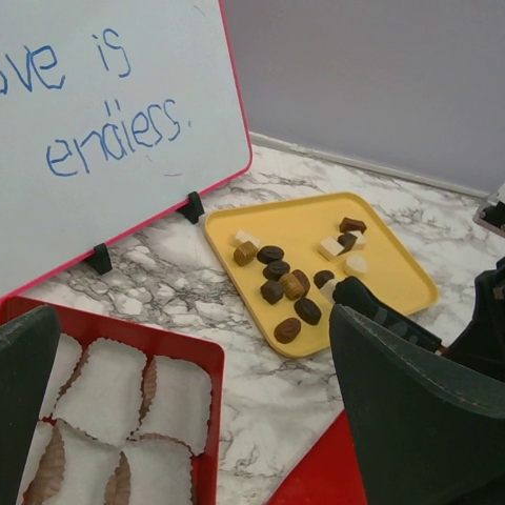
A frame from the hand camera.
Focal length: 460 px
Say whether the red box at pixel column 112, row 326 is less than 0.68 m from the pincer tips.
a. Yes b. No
a

